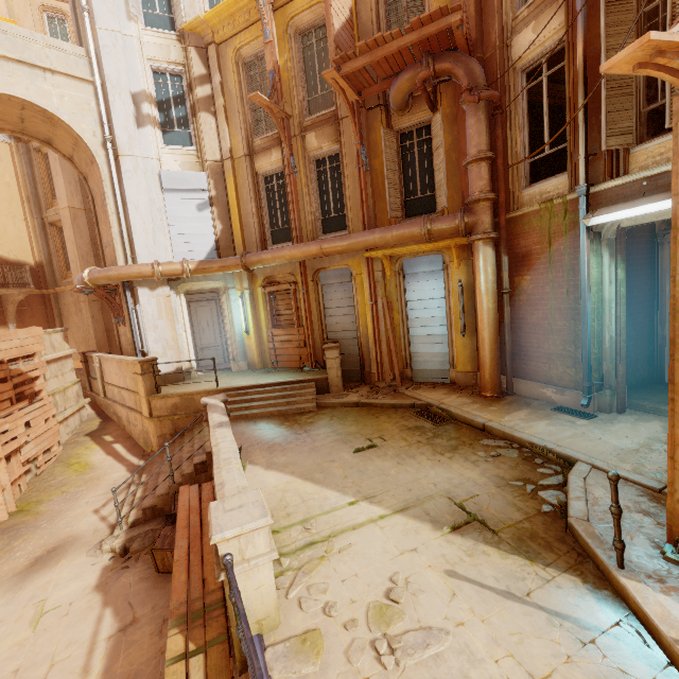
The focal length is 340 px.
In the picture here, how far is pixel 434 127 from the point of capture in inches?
376

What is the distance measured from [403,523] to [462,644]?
5.47 ft

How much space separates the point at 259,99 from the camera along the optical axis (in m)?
10.0

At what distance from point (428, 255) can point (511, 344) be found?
348cm

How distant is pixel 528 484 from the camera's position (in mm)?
5211

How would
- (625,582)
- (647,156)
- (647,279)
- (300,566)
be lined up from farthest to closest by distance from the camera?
(647,279) → (647,156) → (300,566) → (625,582)

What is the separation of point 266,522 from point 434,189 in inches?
393

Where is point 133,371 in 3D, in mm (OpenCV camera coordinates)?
(-6942, 1089, 11422)

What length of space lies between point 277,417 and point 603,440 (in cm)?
733

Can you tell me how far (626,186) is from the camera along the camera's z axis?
600cm

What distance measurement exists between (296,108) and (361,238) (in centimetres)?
543

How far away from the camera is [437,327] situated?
10414mm

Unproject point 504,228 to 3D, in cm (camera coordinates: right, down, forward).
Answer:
(399, -268, 821)

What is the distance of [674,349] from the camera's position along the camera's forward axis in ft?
11.0

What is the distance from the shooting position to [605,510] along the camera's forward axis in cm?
427

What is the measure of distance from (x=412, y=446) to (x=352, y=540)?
2856 millimetres

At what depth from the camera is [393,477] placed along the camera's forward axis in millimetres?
5828

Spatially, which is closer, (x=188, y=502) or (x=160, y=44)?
(x=188, y=502)

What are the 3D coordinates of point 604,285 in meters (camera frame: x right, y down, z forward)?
(5.29, -1.07, 6.79)

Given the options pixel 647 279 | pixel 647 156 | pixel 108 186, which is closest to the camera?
pixel 647 156

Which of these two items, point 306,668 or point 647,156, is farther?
point 647,156

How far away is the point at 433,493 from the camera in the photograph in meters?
5.26

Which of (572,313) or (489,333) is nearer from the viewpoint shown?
(572,313)
